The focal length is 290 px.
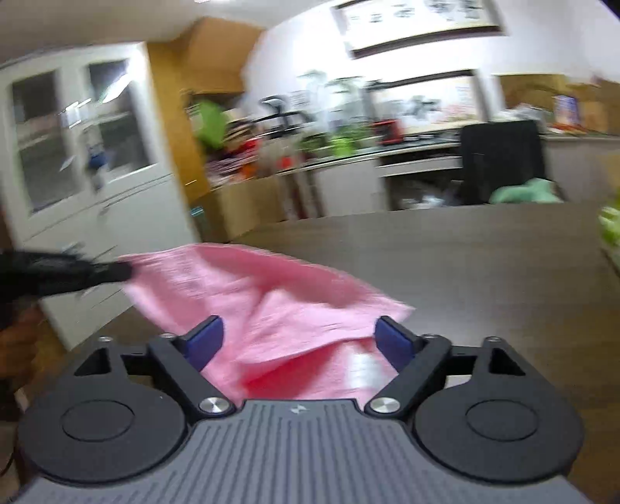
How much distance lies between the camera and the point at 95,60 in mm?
869

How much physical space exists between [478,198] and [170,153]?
1810 millimetres

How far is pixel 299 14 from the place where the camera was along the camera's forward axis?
5.771 ft

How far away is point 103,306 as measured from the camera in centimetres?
100.6

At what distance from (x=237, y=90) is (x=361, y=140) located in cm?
133.0

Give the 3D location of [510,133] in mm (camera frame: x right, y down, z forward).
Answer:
(913, -526, 932)

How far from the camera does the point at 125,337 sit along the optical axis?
391mm

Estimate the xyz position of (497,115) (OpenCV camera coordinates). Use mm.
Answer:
(1304, -924, 1427)

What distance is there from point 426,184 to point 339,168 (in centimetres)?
52.6

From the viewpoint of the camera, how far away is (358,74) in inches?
71.54

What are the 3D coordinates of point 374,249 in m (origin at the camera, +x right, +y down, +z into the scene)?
(0.118, -0.009, 0.457)

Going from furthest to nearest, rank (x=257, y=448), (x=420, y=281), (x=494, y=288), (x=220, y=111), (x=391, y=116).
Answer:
(x=220, y=111), (x=391, y=116), (x=420, y=281), (x=494, y=288), (x=257, y=448)

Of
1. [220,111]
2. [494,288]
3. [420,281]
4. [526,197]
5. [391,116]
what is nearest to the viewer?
[494,288]

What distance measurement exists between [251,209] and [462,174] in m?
1.247

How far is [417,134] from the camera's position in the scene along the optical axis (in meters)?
1.714

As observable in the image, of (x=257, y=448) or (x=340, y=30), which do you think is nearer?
(x=257, y=448)

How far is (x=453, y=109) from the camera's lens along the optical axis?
1570 mm

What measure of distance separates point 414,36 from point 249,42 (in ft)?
4.496

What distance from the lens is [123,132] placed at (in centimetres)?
111.9

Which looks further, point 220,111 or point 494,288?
point 220,111

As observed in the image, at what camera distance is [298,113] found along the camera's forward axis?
5.012ft

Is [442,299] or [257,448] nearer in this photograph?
[257,448]

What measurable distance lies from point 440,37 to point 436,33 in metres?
0.040
